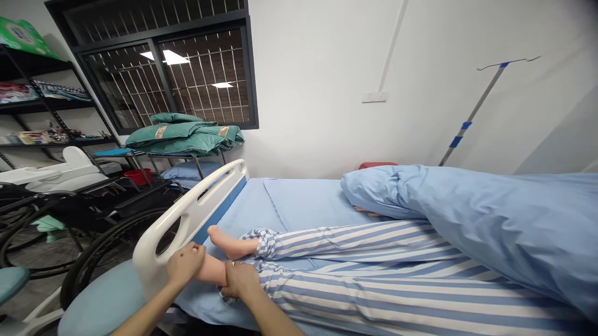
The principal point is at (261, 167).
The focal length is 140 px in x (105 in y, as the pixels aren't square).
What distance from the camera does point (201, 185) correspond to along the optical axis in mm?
563

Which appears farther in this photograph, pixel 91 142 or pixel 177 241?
pixel 91 142

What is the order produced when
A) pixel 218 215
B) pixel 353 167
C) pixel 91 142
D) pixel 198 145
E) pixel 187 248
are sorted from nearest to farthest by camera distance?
1. pixel 187 248
2. pixel 218 215
3. pixel 198 145
4. pixel 353 167
5. pixel 91 142

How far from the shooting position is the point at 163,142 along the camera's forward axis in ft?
4.001

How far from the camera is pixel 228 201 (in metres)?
0.789

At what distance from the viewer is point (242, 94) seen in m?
1.964

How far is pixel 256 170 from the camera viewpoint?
1.667m

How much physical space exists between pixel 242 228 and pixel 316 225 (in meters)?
0.330

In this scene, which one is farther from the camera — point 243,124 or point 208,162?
point 208,162

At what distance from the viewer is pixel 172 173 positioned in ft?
5.070

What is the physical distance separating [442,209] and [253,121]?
4.527 ft

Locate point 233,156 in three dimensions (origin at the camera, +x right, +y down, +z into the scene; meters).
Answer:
(-0.313, -0.169, 1.606)

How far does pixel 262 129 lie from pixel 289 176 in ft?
2.488

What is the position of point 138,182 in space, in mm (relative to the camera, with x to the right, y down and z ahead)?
(-1378, 227, 1614)

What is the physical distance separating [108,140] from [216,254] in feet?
8.106

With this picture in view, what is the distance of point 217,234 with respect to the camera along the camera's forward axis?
1.541 feet

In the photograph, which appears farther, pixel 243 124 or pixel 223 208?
pixel 243 124

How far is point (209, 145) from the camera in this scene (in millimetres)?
1079

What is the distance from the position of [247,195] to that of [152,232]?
0.566 metres

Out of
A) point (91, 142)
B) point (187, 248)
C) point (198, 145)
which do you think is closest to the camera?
point (187, 248)

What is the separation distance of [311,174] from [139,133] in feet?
5.462

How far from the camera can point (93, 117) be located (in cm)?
170.0

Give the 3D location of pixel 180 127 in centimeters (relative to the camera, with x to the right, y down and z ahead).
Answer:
(-63.2, -40.7, 112.3)
